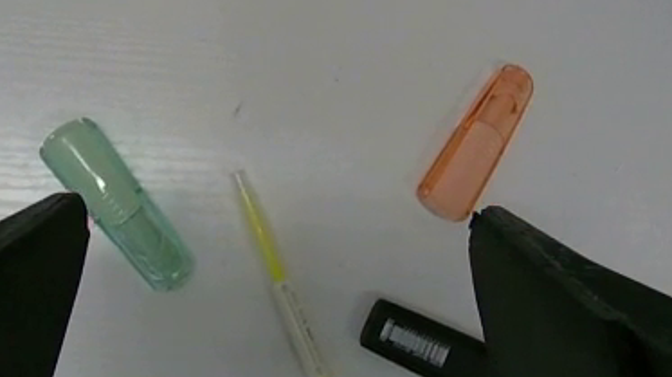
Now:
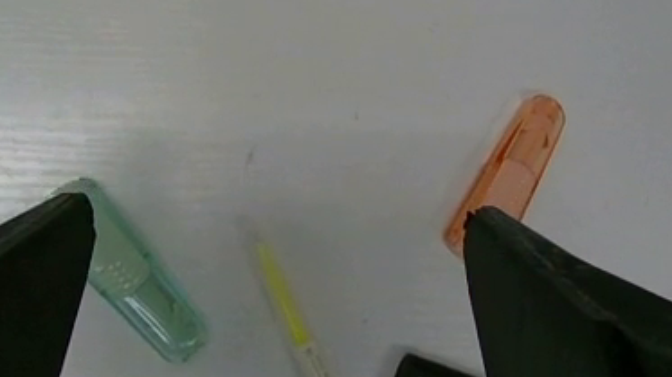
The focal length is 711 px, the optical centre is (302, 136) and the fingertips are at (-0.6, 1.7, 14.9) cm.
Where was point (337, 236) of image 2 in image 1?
[316, 186]
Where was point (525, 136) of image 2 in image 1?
[495, 101]
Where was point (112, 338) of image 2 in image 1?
[102, 265]
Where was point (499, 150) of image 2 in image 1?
[470, 113]
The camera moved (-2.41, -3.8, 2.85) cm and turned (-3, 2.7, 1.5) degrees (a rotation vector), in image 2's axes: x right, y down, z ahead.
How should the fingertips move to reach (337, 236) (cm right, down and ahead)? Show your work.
Match in image 1: (316, 186)
Lens distortion: small
Corrected for the turn = (316, 186) rotated by (3, -2.7, -1.5) degrees = (283, 149)
Shift in y = 149 − 236 = -87 px
Pixels from centre = 149 − 136 = 13 px
Depth = (focal length × move down − pixels from centre × move ahead) ÷ shift = (711 × (-3.8) − 13 × 2.85) ÷ (-87) = (-2701.8 − 37.05) ÷ (-87) = -2738.85 ÷ (-87) = 31.5 cm
Right of the camera = (x − centre x) × depth ÷ focal length = (337 − 302) × 31.5 ÷ 711 = 1.6 cm
Down from the camera = (y − centre y) × depth ÷ focal length = (236 − 136) × 31.5 ÷ 711 = 4.4 cm
Offset = (right, down, depth) − fingertips = (1.6, 4.4, 31.5) − (-0.6, 1.7, 14.9) = (2.2, 2.7, 16.6) cm
Between the fingers? no
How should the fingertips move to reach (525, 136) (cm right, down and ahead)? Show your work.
Match in image 1: (495, 101)
Lens distortion: small
Corrected for the turn = (495, 101) rotated by (3, -2.7, -1.5) degrees = (459, 60)
Shift in y = 60 − 136 = -76 px
Pixels from centre = 60 − 136 = -76 px
Depth = (focal length × move down − pixels from centre × move ahead) ÷ shift = (711 × (-3.8) − (-76) × 2.85) ÷ (-76) = (-2701.8 − (-216.6)) ÷ (-76) = -2485.2 ÷ (-76) = 32.7 cm
Right of the camera = (x − centre x) × depth ÷ focal length = (525 − 302) × 32.7 ÷ 711 = 10.3 cm
Down from the camera = (y − centre y) × depth ÷ focal length = (136 − 136) × 32.7 ÷ 711 = 0.0 cm
Offset = (right, down, depth) − fingertips = (10.3, 0.0, 32.7) − (-0.6, 1.7, 14.9) = (10.9, -1.7, 17.8) cm
Between the fingers? no
